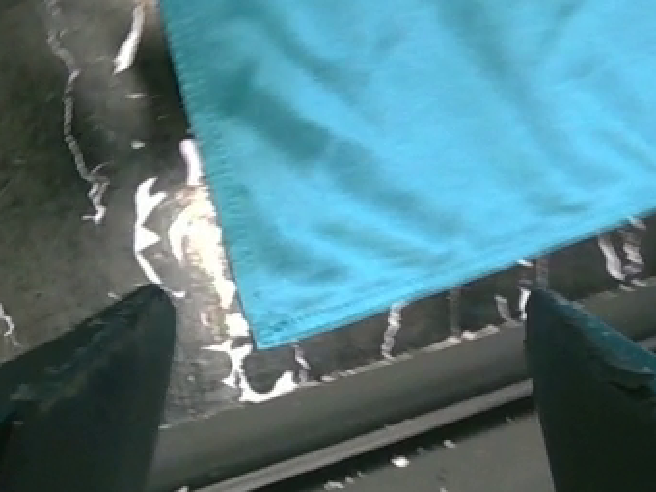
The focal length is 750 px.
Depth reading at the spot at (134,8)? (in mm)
209
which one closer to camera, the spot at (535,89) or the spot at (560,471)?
spot at (560,471)
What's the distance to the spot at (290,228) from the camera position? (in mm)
245
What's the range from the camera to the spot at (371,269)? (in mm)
261
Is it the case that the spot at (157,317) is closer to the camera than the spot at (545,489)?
yes
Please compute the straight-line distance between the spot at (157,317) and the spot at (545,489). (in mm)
241
